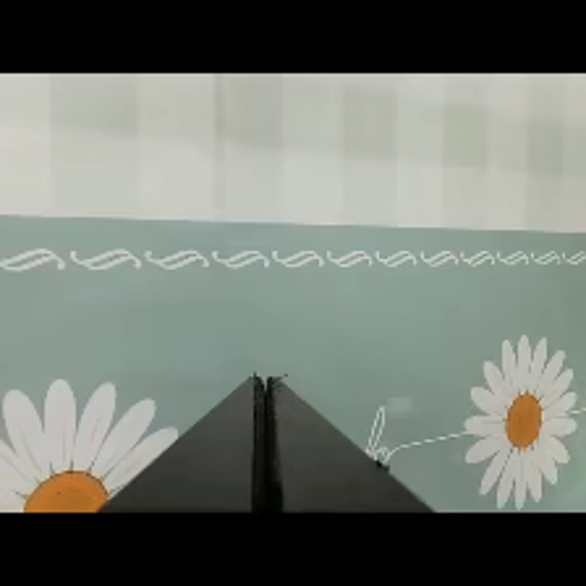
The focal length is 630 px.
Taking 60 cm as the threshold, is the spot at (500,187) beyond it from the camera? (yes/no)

No.

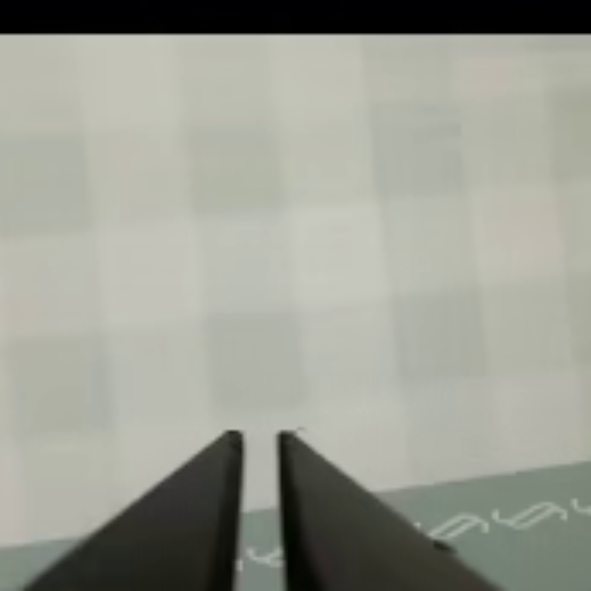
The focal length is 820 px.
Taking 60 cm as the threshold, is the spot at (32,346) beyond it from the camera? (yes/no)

No.

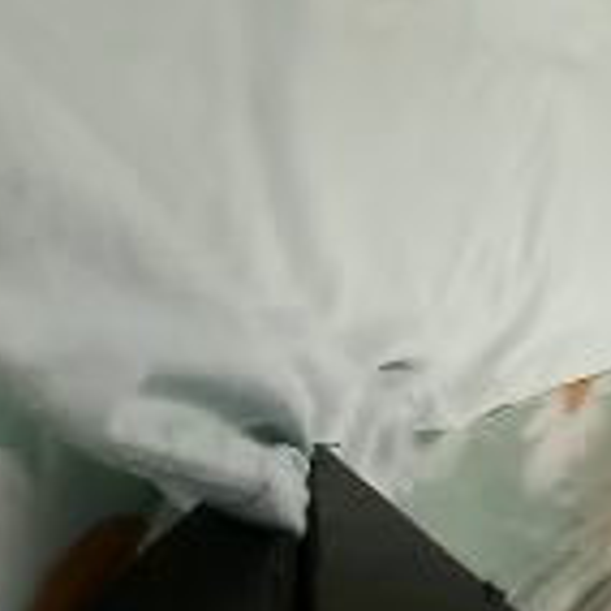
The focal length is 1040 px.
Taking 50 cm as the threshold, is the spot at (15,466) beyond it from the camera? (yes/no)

No.

